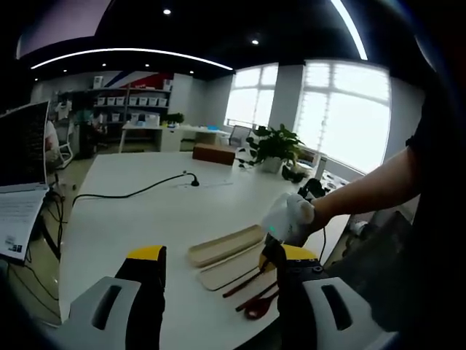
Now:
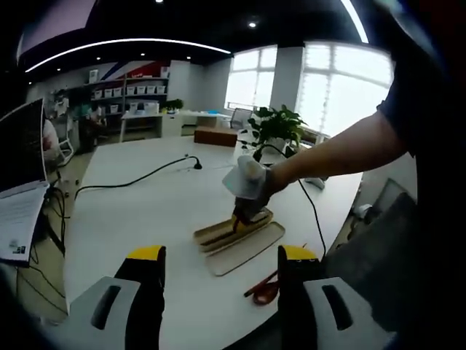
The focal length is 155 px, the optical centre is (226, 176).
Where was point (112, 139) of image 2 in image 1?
[112, 148]
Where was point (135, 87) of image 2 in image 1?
[137, 98]
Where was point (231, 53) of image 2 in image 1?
[233, 70]
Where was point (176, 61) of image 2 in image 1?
[179, 75]
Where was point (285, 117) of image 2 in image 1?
[282, 136]
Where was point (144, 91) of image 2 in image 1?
[146, 102]
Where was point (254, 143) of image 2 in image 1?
[251, 162]
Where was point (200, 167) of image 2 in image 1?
[197, 184]
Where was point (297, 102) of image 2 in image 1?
[296, 121]
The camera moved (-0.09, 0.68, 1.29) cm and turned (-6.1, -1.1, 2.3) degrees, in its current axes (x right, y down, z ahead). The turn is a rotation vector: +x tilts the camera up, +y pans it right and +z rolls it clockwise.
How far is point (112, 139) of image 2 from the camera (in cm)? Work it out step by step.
Match in image 1: (112, 148)
Lens distortion: too large to triangulate
Depth ≈ 341.7 cm
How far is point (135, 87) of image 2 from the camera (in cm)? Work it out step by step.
Match in image 1: (137, 98)
Lens distortion: too large to triangulate
Depth ≈ 378.9 cm
